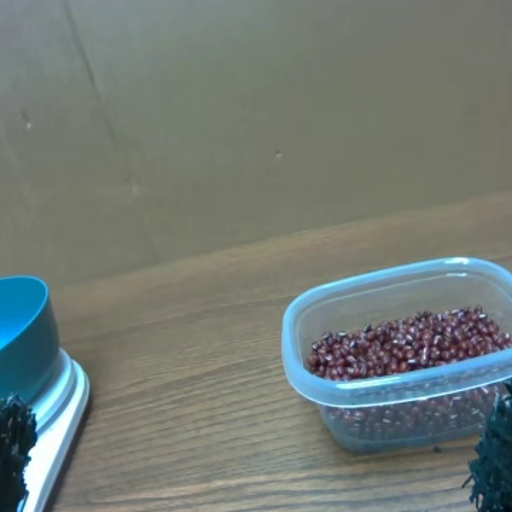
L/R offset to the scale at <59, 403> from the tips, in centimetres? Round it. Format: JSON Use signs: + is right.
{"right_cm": -16}
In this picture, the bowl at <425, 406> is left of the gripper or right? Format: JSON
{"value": "right"}
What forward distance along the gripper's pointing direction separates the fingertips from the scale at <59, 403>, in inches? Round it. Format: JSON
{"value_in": 8}
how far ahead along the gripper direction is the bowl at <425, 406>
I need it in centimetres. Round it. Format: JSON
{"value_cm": 13}
